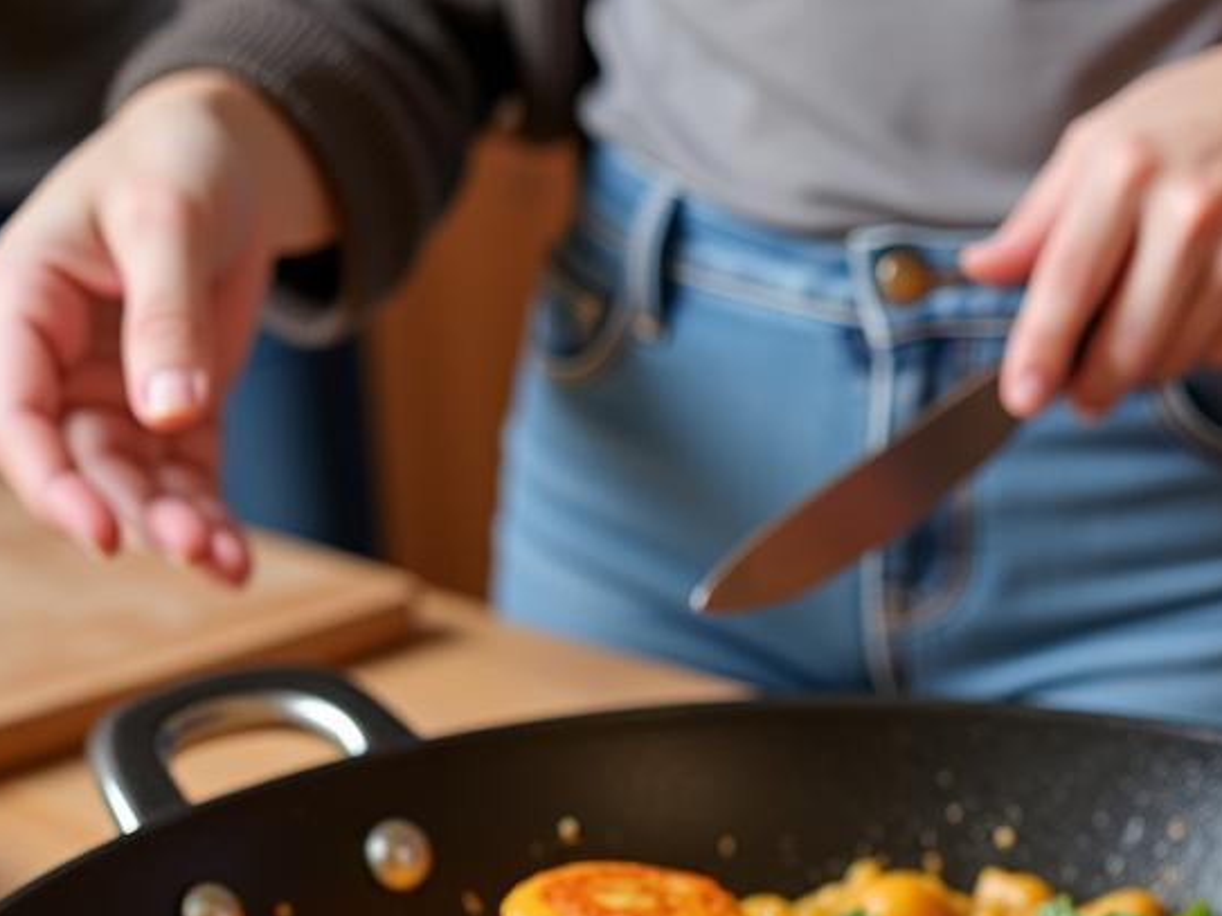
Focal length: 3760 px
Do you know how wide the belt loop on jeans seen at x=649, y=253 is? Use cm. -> approx. 1.2cm
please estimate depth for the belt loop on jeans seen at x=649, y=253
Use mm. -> approx. 1174mm
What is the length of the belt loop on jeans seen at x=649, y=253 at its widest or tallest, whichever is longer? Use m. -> approx. 0.052m
